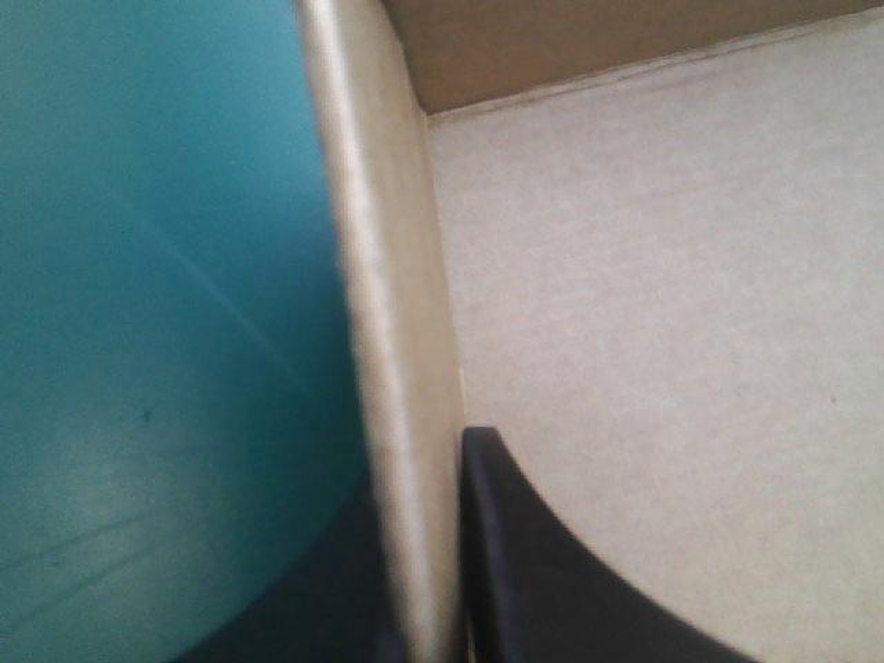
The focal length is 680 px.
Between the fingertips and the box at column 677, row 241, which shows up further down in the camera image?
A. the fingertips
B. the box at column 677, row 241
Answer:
A. the fingertips
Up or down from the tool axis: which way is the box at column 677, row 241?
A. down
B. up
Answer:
B. up
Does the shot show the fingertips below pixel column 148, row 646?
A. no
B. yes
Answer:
A. no
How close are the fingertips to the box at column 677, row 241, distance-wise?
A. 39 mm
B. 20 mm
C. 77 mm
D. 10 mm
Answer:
C. 77 mm
